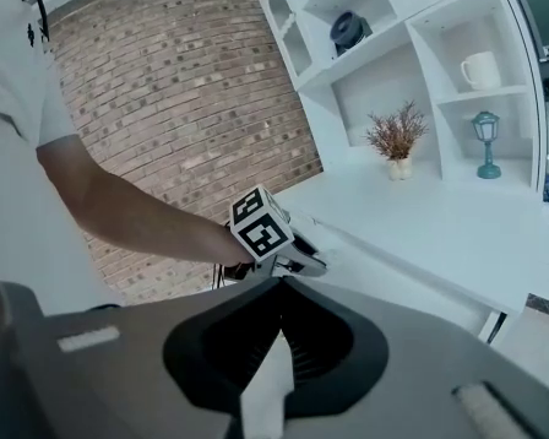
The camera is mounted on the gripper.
Input: I want to know how far the spot at (x=414, y=99) is from the camera.
Output: 565 millimetres
Input: Determine whether the spot at (x=368, y=120) is positioned farther from the camera than the spot at (x=416, y=155).
Output: Yes
Input: What is the distance between the camera and the spot at (x=353, y=285)?
Output: 472 millimetres
Input: Please tell me the depth of the spot at (x=207, y=167) as seen from the camera.
Output: 985 millimetres
Input: How far from the camera would you say the spot at (x=310, y=109) is?
Output: 939 millimetres
Input: What's the depth of the spot at (x=170, y=49) in this frame?
Output: 705 millimetres
